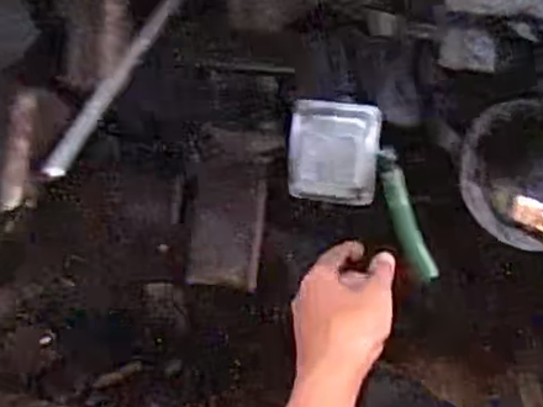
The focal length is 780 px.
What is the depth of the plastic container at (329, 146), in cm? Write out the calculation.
Opposite edges: (334, 101), (334, 204)
Physical size ≈ 8.8 cm
Size in the image = 204 - 101 = 103 px
Distance = focal length · physical size / size in the image = 780 · 8.8 / 103 = 66.6 cm
